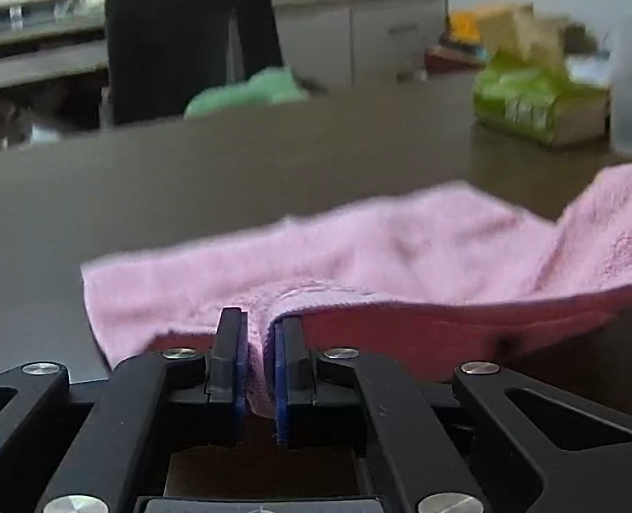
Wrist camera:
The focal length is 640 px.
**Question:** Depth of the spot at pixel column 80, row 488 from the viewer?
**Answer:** 0.2 feet

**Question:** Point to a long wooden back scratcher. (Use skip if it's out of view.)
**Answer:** skip

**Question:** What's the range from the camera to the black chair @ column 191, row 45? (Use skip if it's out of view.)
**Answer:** 5.0 feet

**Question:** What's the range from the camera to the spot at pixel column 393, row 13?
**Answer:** 6.6 feet

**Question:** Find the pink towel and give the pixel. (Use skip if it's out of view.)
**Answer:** column 387, row 253

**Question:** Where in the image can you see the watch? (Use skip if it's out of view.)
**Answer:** skip

